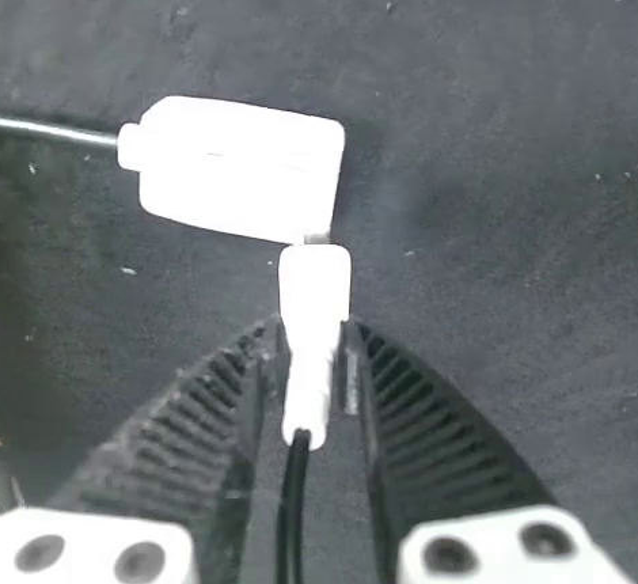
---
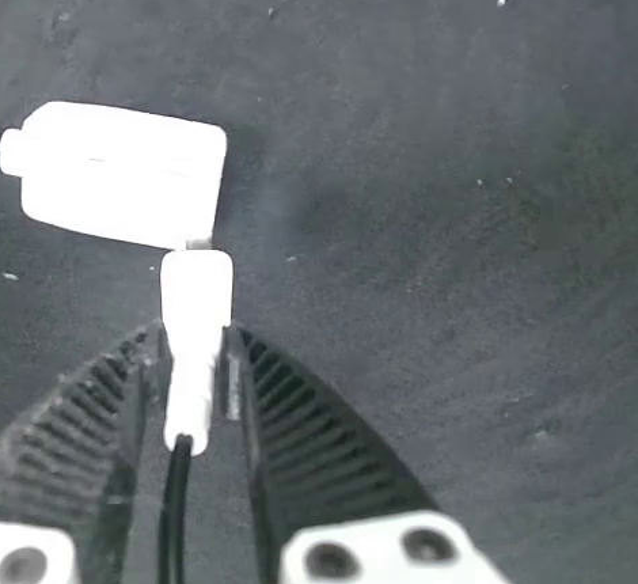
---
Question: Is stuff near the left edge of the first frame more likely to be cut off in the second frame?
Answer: yes

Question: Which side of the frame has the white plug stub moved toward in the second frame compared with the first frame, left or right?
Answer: left

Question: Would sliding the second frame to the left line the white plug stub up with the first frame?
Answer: no

